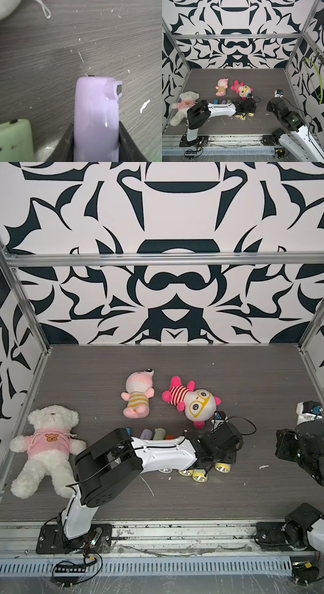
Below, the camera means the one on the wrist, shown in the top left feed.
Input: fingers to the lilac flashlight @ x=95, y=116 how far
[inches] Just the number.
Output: 1.4
